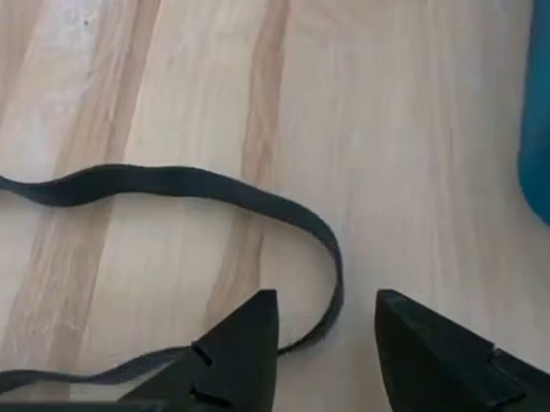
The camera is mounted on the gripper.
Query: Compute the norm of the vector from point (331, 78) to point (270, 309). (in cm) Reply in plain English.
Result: Between point (331, 78) and point (270, 309), the distance is 8.8 centimetres.
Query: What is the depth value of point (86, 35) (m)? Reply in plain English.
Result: In camera coordinates, point (86, 35) has a depth of 0.172 metres.
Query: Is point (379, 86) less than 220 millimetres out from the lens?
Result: Yes.
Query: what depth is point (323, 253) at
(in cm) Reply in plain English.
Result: The depth of point (323, 253) is 12.9 centimetres.
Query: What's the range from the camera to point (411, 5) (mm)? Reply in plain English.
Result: Point (411, 5) lies at roughly 160 millimetres from the camera.
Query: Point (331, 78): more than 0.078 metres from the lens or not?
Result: Yes.
